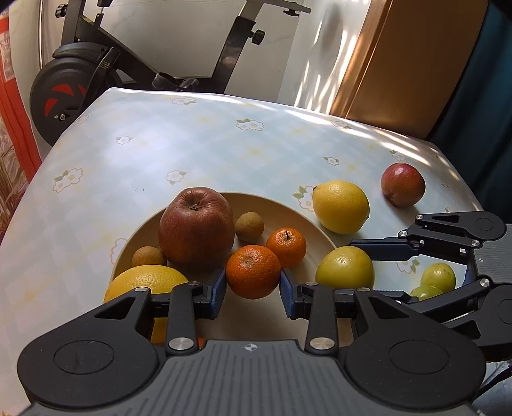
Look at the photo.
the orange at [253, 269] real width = 3cm
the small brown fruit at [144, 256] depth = 16cm
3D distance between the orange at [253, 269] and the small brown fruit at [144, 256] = 8cm
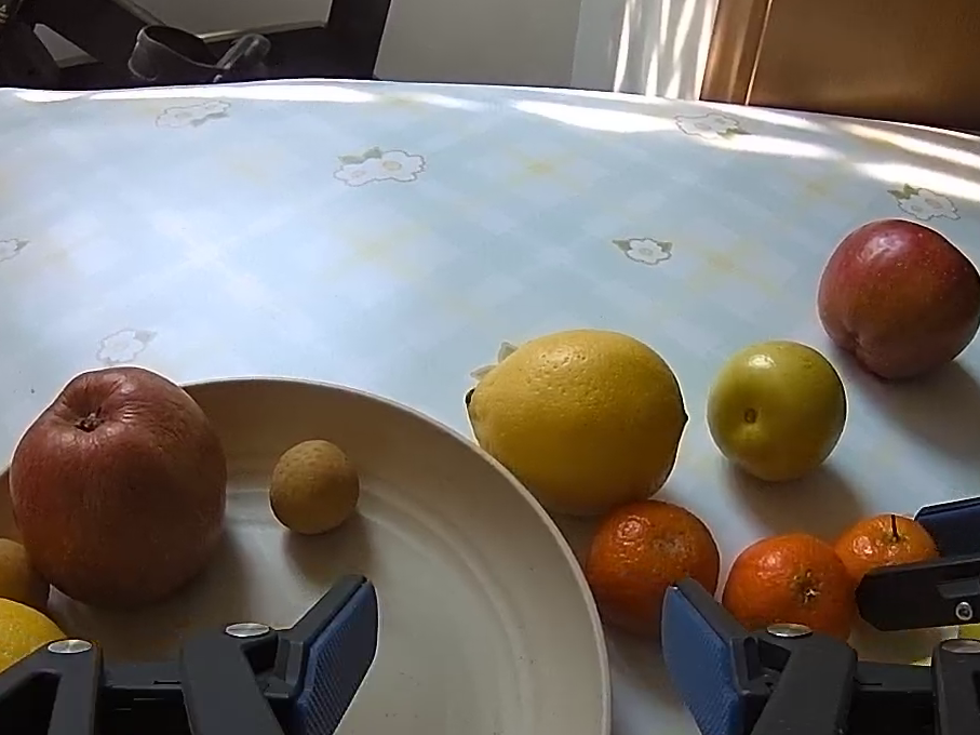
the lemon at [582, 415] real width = 6cm
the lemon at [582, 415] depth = 23cm
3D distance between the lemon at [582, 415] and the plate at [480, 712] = 9cm
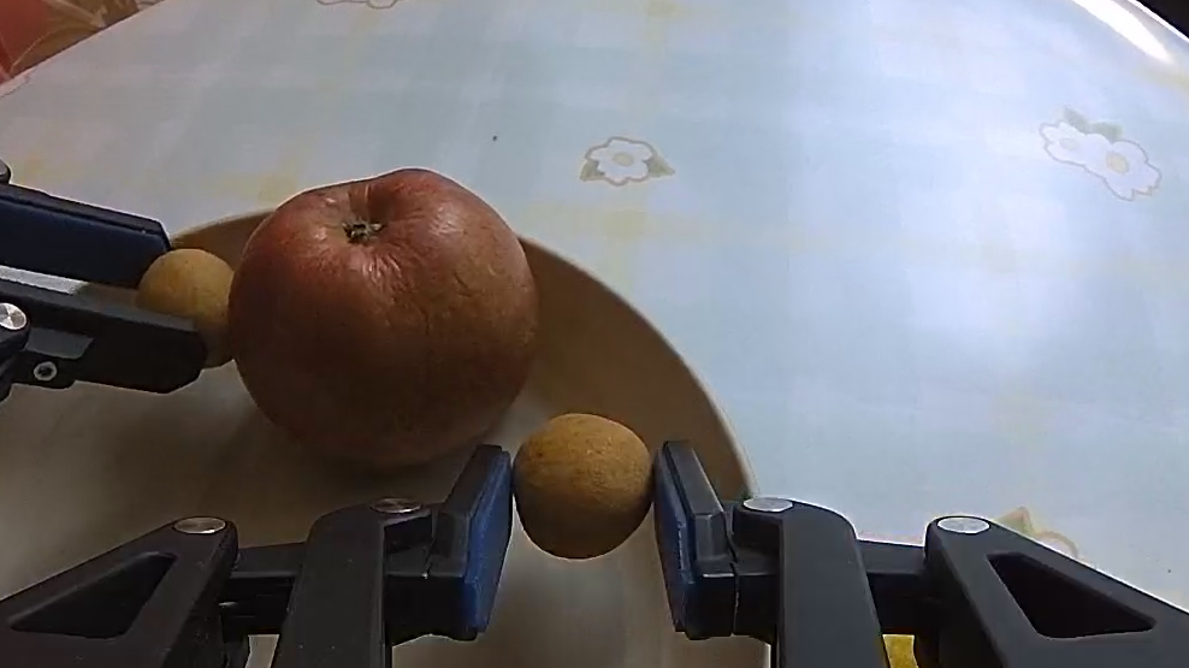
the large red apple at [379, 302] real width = 6cm
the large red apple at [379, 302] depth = 16cm
